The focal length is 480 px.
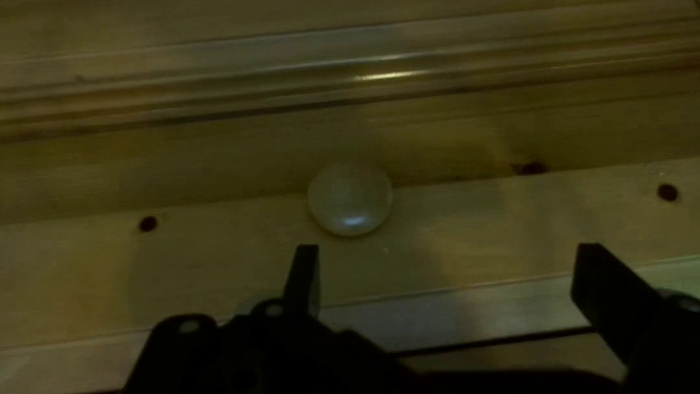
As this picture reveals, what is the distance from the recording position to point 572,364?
0.216 meters

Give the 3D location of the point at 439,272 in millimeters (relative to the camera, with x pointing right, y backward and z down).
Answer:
(45, -239, 38)

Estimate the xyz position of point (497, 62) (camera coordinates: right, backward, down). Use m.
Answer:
(0.092, -0.296, -0.084)

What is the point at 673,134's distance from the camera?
0.910 ft

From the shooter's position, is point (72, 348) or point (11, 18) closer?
point (72, 348)

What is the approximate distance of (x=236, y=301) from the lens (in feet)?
0.769

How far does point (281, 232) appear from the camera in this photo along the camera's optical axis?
0.252 metres

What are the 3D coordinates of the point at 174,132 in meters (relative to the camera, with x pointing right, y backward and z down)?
(-0.105, -0.287, -0.039)

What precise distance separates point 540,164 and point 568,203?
0.027 metres

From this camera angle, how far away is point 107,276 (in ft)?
0.797

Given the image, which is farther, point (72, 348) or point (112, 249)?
point (112, 249)

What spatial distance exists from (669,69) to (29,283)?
1.285 feet

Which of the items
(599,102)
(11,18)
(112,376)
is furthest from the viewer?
(11,18)

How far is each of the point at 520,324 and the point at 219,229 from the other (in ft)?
0.522

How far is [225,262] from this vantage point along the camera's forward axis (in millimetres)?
245

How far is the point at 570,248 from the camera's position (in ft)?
0.798

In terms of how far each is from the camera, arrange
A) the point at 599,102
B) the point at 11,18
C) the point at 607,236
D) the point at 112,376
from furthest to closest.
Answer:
the point at 11,18, the point at 599,102, the point at 607,236, the point at 112,376

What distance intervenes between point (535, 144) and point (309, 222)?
0.139 metres

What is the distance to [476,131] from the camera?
281mm

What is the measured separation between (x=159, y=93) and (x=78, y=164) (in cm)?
6.1

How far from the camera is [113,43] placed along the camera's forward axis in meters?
0.315

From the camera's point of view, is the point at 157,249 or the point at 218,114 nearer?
the point at 157,249

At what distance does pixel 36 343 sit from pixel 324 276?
0.452 feet
